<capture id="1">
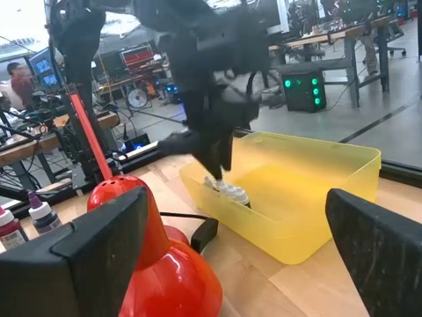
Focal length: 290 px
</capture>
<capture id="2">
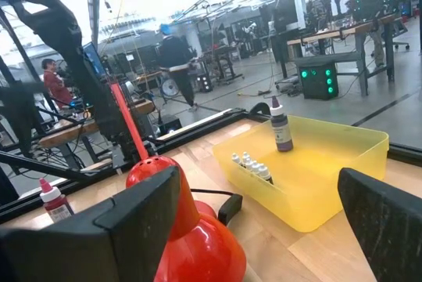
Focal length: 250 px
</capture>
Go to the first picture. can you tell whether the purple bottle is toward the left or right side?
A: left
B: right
A
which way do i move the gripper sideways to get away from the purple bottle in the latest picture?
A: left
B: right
A
